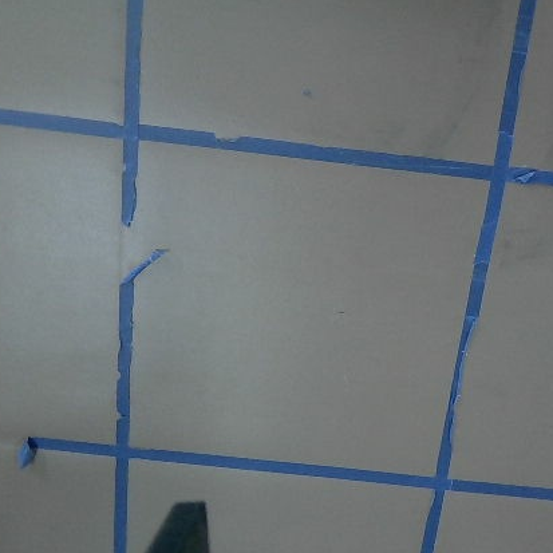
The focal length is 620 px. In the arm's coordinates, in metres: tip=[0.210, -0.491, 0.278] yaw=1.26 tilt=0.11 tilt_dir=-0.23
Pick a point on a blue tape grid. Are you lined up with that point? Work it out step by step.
Blue tape grid: pixel (131, 131)
Where the gripper would land: (363, 286)
Error right in the picture ≈ -0.148 m
Error up in the picture ≈ 0.108 m
Picture right, in the arm's axes = (cos(yaw), sin(yaw)) = (cos(1.26), sin(1.26)) = (0.306, 0.952)
Picture up, in the arm's axes = (-sin(yaw), cos(yaw)) = (-0.952, 0.306)
Move = error right × picture right + error up × picture up = -0.148 × (0.306, 0.952) + 0.108 × (-0.952, 0.306) = (-0.148, -0.108) m
Goal = tip + move = (0.210, -0.491) + (-0.148, -0.108) = (0.062, -0.599) m
Length of the move = √((-0.148)² + (-0.108)²) = 0.183 m
Lined up (within 0.02 m)? 0.183 ≥ 0.02, so no
